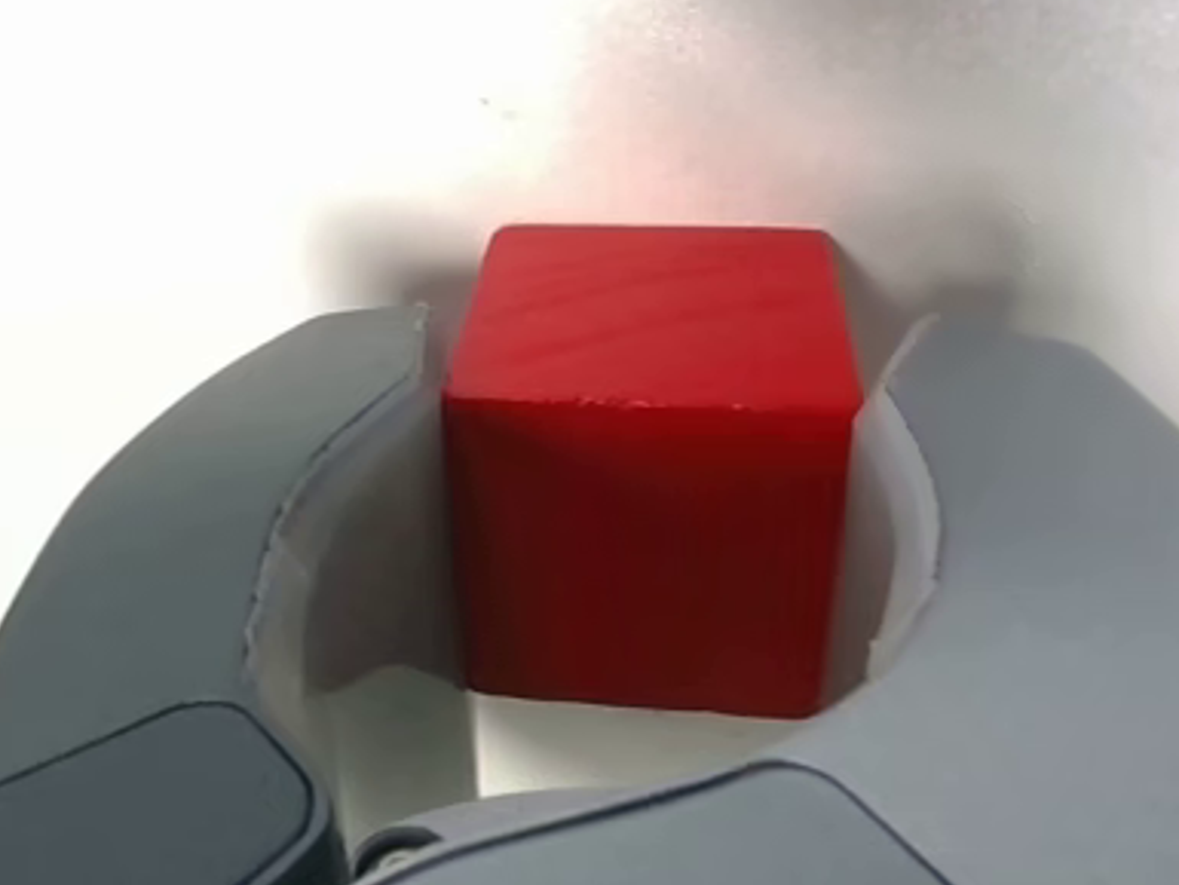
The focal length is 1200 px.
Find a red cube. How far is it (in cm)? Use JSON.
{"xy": [644, 460], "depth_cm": 11.2}
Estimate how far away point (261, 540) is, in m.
0.09
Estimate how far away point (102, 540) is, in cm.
9.1
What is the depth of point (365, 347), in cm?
11.4
